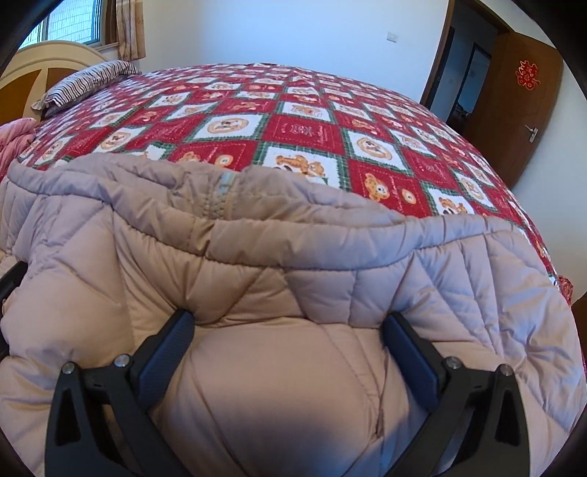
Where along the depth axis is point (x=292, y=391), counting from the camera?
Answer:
About 7.1 cm.
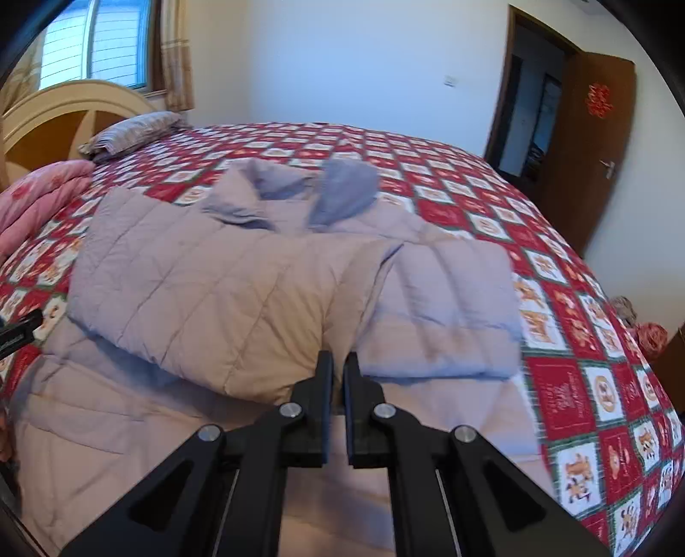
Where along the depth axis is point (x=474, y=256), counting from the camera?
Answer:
About 25.1 cm.
